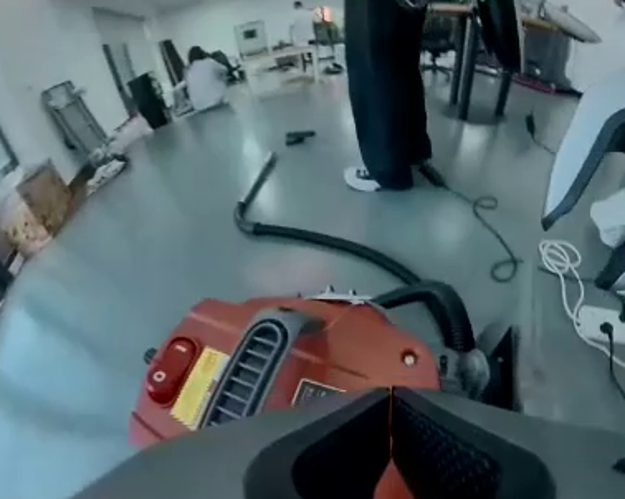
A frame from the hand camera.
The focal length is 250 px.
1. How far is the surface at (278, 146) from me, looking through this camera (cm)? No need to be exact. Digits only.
161
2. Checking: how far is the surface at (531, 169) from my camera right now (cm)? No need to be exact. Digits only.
97
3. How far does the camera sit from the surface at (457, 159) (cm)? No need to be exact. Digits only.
113
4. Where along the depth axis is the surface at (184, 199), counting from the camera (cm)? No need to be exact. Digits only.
140
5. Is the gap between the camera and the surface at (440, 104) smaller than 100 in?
Yes
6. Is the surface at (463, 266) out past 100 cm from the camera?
No
